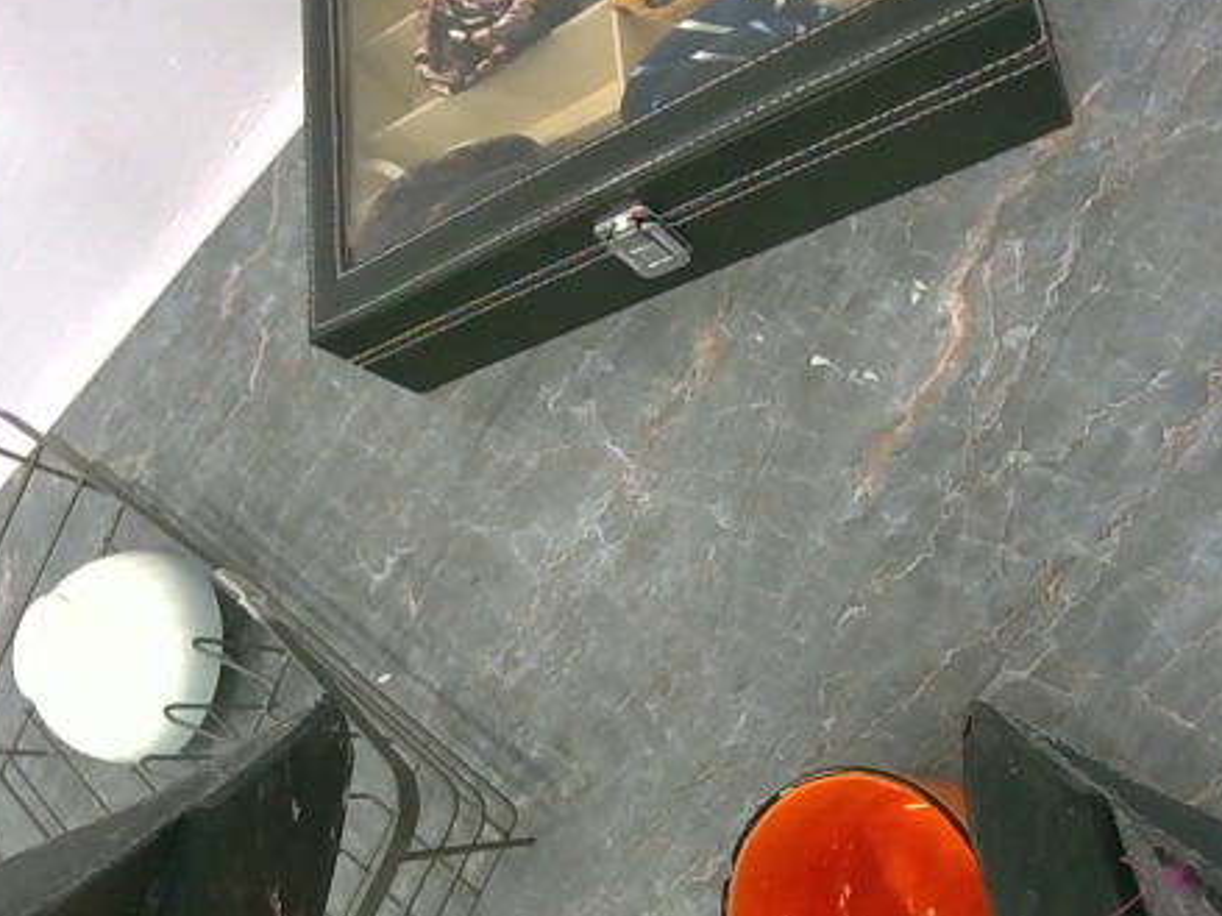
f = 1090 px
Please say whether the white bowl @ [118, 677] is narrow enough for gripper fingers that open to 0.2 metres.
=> Yes.
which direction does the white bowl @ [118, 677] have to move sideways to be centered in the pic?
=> Right.
